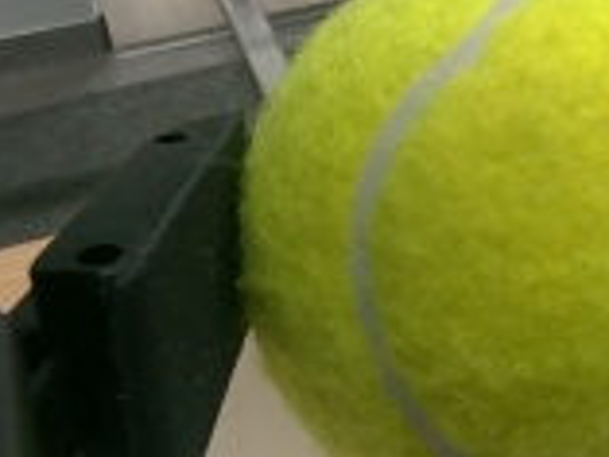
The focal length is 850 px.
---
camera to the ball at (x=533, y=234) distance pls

about 8.1 cm

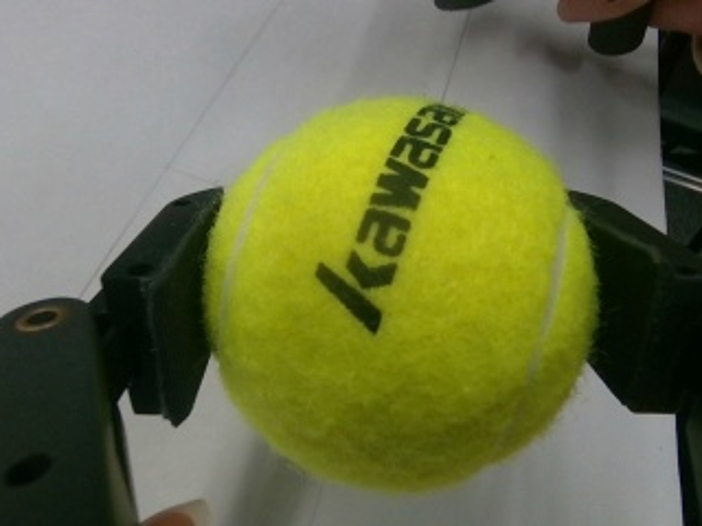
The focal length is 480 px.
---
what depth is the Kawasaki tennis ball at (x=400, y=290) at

about 6.7 cm

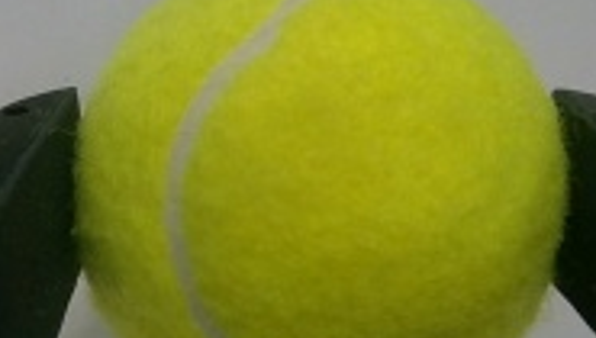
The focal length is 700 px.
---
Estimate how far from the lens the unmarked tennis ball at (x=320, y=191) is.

about 8.4 cm

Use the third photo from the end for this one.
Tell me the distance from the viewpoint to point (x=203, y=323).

about 9.6 cm

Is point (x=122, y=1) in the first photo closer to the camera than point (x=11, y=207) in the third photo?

no

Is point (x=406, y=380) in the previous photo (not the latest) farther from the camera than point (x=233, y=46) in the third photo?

no

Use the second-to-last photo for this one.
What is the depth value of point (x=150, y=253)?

about 8.1 cm

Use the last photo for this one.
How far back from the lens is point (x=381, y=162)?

about 8.4 cm

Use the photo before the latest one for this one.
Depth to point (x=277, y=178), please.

about 7.6 cm

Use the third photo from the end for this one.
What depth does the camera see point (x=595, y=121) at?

about 8.0 cm

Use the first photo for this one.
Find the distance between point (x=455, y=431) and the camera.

about 8.8 cm

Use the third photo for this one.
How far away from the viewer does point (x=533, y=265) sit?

about 9.5 cm

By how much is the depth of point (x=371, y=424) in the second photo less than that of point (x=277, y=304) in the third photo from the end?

3.0 cm

